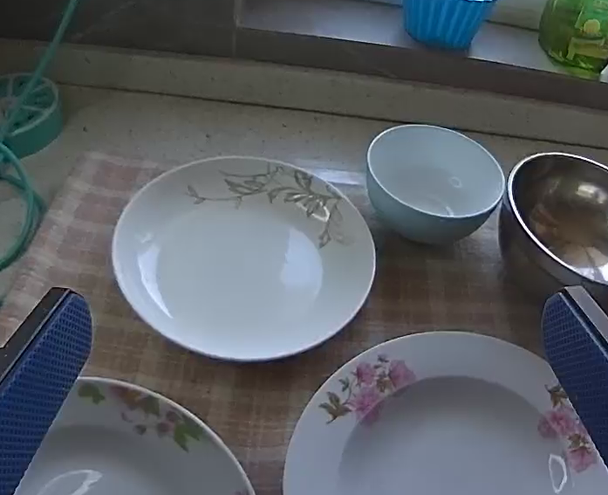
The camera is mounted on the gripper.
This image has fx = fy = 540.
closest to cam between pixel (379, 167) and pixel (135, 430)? pixel (135, 430)
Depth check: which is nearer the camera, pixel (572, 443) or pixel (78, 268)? pixel (572, 443)
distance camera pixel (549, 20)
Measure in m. 0.545
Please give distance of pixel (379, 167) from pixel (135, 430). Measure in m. 0.263
